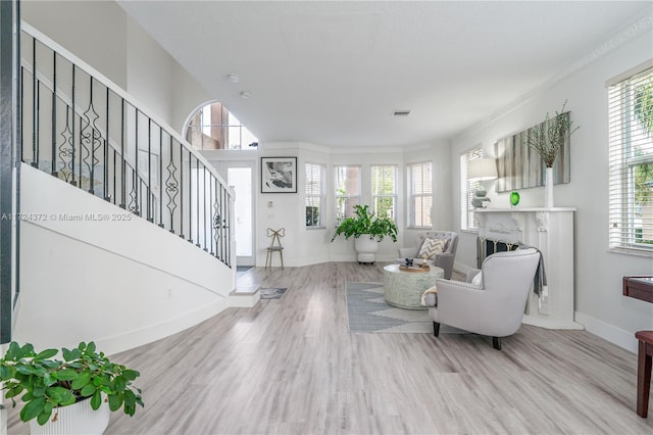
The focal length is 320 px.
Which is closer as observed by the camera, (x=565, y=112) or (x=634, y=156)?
(x=634, y=156)

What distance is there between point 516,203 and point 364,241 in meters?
3.56

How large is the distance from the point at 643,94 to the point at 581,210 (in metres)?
1.14

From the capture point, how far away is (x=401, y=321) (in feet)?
11.8

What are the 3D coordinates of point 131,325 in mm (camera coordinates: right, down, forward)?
(-1740, 959, 2879)

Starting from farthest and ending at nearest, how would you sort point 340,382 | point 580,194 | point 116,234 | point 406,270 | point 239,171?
point 239,171 > point 406,270 > point 580,194 > point 116,234 > point 340,382

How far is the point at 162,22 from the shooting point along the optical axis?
8.66 feet

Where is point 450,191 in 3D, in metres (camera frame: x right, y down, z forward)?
(2.70, -0.57, 7.04)

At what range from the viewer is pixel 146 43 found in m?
6.18

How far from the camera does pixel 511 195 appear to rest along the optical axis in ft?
13.4

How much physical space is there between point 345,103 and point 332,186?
334cm

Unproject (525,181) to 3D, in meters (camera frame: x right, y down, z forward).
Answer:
(2.56, -0.46, 4.15)

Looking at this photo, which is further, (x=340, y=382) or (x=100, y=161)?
(x=100, y=161)

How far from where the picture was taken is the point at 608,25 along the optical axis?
8.86 ft

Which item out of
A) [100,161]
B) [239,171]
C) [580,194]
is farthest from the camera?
[239,171]

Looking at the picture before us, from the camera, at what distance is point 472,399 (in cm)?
205

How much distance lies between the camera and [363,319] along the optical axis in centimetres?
363

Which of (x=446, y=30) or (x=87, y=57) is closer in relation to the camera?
(x=446, y=30)

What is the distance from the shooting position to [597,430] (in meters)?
1.76

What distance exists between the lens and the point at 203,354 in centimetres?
274

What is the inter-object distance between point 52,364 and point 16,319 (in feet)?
3.87

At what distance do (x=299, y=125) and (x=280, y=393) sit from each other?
4563mm

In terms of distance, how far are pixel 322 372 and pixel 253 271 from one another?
174 inches
